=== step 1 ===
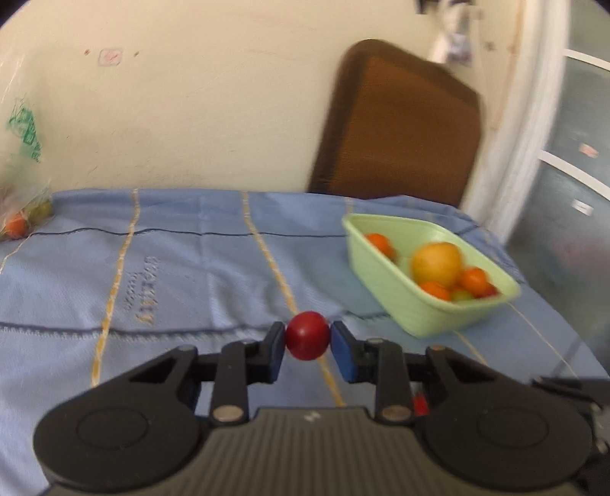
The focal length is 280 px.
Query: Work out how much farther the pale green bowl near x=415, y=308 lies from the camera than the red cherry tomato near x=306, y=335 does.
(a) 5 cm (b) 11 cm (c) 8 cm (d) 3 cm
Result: c
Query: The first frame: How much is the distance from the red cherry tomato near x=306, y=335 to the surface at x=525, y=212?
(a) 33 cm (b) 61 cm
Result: b
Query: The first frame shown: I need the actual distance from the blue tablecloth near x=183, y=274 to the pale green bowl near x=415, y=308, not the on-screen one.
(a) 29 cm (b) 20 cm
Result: b
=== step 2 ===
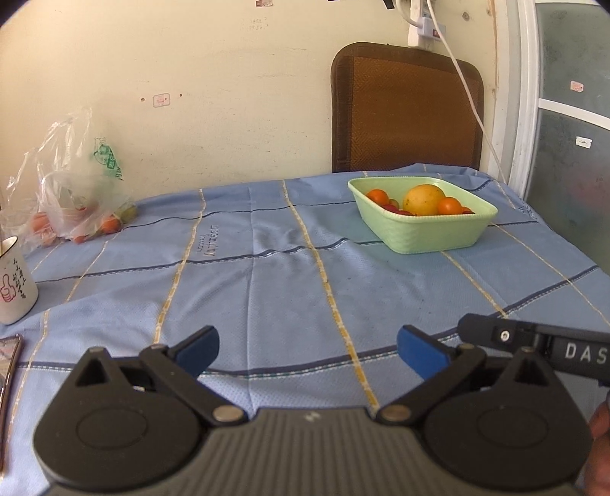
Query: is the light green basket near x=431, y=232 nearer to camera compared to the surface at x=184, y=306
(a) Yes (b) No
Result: b
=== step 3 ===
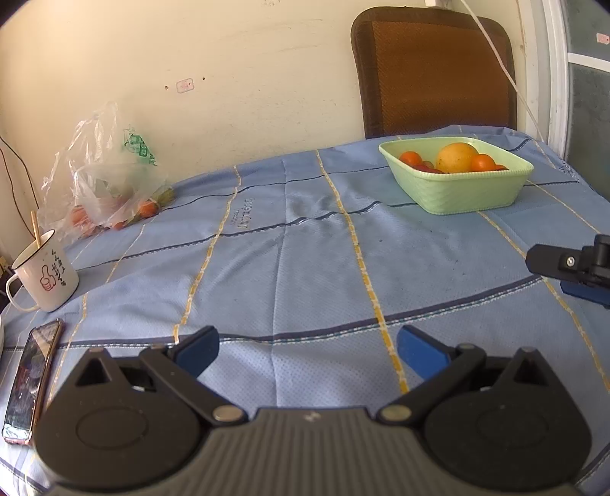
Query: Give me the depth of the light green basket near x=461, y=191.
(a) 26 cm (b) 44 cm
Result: a
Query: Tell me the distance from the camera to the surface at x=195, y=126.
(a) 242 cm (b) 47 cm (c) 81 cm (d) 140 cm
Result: b
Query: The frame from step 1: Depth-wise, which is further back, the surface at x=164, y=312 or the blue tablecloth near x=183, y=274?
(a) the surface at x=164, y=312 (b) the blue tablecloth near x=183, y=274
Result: b
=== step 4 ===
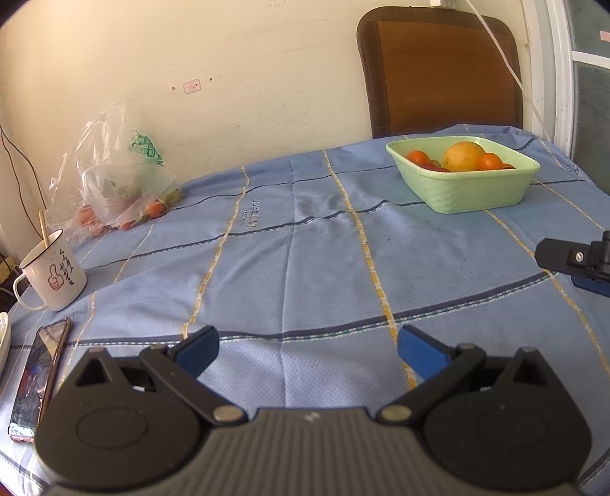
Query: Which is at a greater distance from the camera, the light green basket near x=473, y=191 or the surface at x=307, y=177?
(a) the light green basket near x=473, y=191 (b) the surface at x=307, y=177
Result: b
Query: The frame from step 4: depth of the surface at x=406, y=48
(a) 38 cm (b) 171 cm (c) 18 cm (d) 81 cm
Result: a
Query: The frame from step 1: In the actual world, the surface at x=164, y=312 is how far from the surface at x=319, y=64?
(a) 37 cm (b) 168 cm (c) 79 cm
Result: a
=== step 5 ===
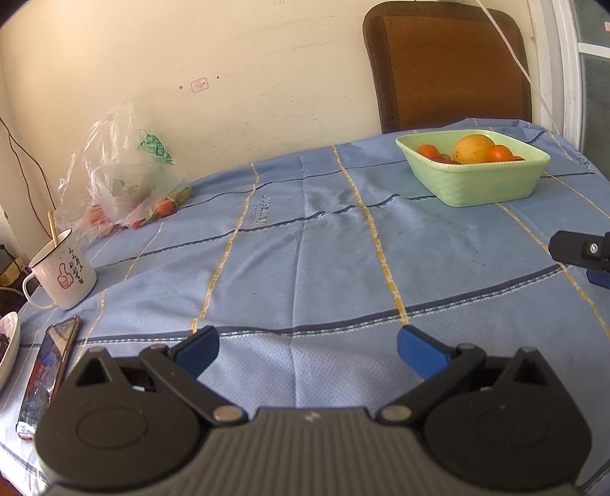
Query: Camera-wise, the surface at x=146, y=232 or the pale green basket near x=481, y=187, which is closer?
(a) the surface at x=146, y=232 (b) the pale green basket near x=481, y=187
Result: b
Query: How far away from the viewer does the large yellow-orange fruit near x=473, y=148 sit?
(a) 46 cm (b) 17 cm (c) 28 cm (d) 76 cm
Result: c
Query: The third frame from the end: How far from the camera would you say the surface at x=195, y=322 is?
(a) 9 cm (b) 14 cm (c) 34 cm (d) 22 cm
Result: d
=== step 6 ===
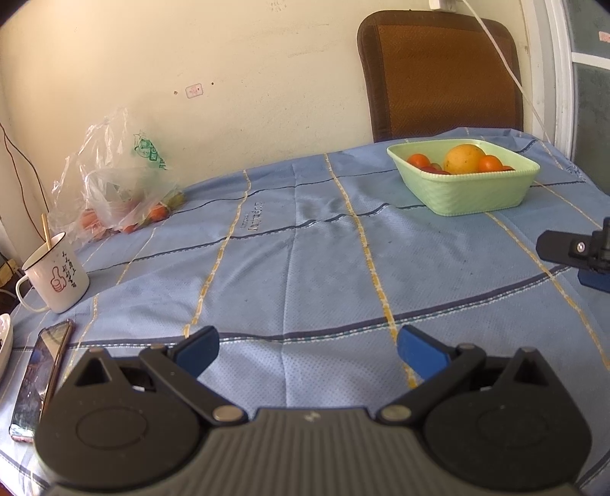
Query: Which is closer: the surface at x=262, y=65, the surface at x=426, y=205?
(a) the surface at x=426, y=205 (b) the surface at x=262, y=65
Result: a
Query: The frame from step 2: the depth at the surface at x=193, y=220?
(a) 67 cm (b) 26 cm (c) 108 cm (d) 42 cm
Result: d
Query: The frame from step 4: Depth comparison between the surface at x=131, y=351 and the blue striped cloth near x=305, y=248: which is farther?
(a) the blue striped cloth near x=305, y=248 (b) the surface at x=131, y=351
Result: a
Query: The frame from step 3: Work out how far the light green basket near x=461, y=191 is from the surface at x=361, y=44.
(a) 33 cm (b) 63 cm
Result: a
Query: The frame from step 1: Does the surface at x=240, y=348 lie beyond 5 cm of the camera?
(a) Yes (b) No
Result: a
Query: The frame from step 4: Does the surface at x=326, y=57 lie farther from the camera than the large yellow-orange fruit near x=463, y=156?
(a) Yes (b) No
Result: a
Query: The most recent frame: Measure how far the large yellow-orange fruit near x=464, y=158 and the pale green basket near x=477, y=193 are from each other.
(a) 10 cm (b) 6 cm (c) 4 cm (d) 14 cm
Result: b
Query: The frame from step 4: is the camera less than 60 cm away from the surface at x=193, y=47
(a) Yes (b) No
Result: a
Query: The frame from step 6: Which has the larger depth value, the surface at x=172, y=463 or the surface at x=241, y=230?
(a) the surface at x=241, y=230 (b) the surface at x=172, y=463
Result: a
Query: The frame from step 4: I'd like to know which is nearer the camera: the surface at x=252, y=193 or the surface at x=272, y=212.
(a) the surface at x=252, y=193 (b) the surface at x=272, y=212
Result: b
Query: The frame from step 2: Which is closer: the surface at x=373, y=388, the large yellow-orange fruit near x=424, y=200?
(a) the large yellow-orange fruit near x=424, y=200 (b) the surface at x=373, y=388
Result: b
